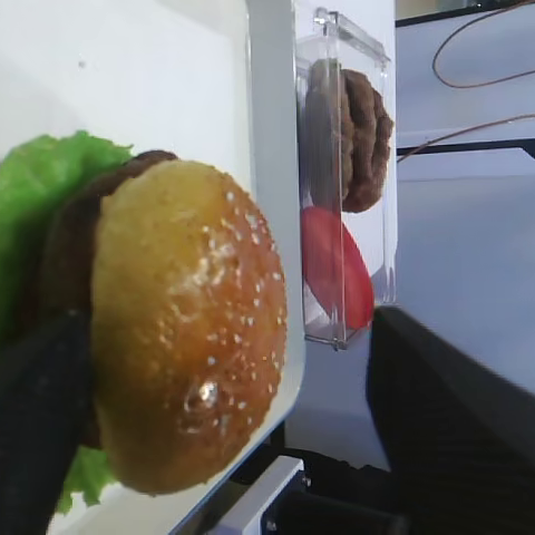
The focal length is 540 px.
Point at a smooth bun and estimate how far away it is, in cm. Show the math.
Pixel: (187, 295)
Endpoints: (189, 162), (189, 486)
Apparent size = 486 - 162 = 324 px
Physical size ≈ 7.2 cm
Distance = focal length · physical size / apparent size = 540 · 7.2 / 324 = 12.0 cm
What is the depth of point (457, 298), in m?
1.600
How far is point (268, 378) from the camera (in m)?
0.136
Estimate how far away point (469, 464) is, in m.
0.078
